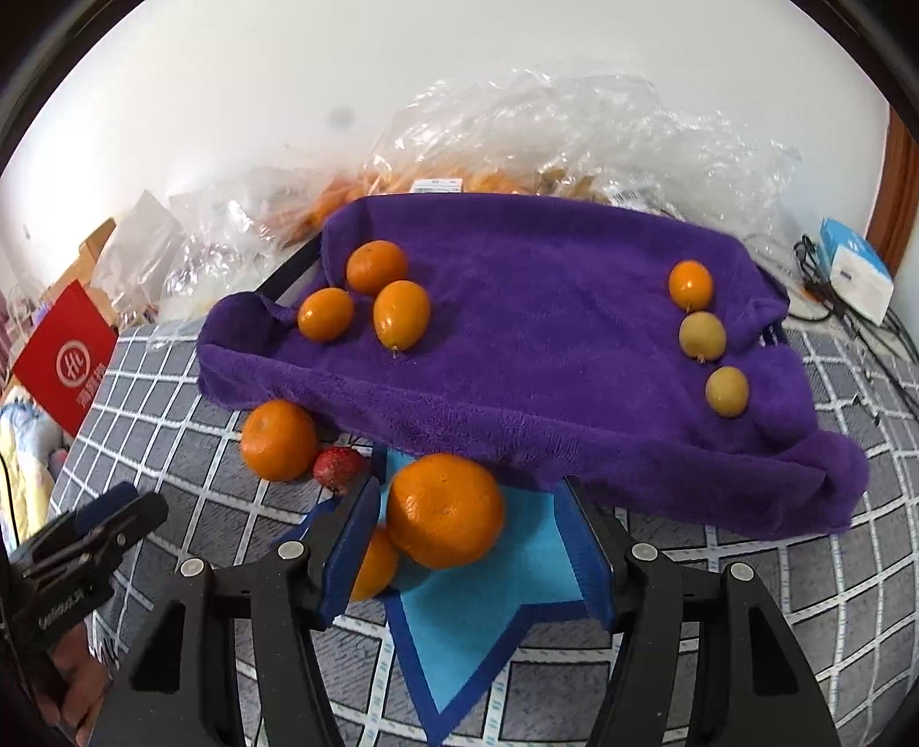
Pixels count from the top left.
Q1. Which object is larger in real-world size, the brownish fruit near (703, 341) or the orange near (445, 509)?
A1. the orange

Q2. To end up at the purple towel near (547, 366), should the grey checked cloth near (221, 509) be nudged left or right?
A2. right

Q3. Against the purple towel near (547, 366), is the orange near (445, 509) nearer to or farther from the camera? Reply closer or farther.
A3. closer

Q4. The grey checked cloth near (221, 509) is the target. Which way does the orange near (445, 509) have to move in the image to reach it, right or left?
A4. left

